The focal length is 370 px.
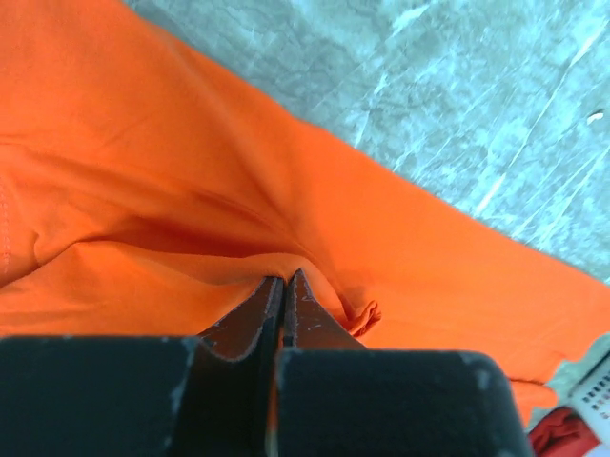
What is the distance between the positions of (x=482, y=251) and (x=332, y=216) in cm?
15.1

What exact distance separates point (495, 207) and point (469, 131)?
7.5 cm

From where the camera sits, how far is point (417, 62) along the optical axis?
196 mm

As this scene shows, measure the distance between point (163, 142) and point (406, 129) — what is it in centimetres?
13.2

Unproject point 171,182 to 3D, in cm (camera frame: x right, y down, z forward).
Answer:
(-6.0, -2.2, 16.7)

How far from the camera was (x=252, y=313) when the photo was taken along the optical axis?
9.5cm

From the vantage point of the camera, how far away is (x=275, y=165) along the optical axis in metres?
0.183

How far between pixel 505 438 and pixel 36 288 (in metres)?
0.186

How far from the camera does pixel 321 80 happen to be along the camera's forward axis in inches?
7.08

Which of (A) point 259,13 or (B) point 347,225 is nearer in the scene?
(A) point 259,13

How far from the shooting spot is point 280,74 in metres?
0.171

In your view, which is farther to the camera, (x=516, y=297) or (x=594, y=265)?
(x=594, y=265)

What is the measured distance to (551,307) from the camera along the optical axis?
37.9 centimetres

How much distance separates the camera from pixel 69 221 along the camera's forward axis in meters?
0.157

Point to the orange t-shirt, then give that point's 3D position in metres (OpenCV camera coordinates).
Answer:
(144, 162), at (-0.068, -0.030, 0.160)

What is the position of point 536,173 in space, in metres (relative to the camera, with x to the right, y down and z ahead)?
(0.175, -0.043, 0.279)

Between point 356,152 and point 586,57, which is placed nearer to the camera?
point 356,152

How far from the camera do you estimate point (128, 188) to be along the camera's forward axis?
0.161 metres
